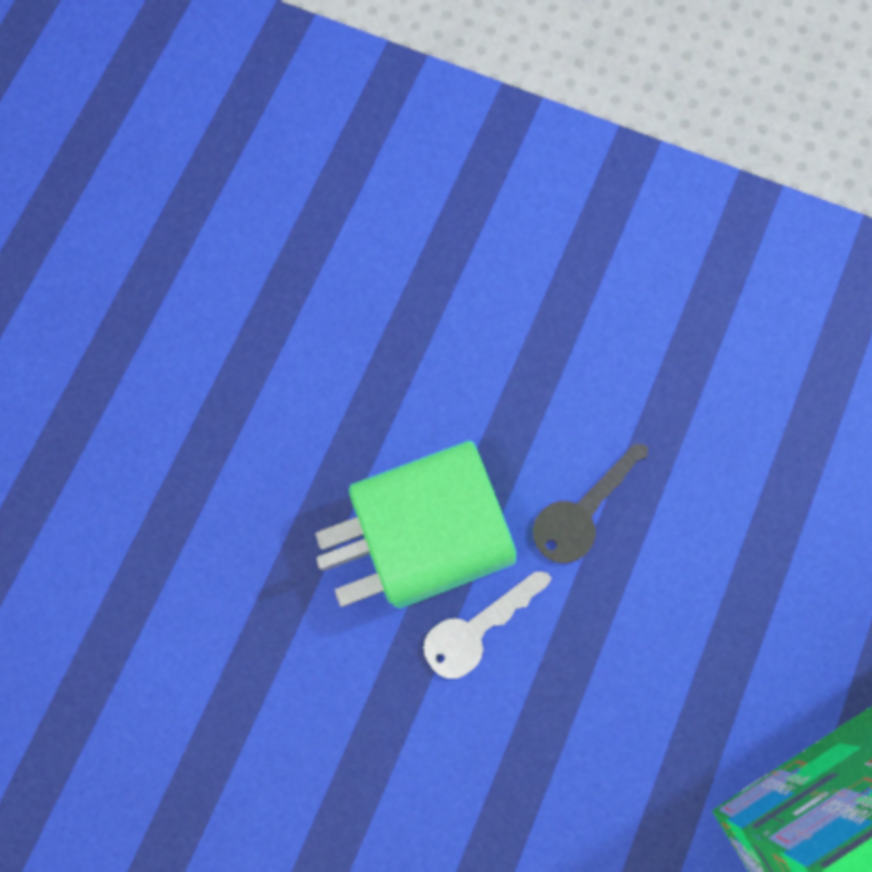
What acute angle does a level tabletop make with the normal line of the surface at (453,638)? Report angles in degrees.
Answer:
90°.
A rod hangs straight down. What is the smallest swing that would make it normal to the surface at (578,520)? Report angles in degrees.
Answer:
1°.
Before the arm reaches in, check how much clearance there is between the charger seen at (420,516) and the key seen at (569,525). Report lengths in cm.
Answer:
0.9 cm.
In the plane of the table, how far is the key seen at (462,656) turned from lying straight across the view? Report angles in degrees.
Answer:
36°.
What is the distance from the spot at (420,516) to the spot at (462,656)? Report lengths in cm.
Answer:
5.7 cm.
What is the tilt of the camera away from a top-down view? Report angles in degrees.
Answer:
15°.
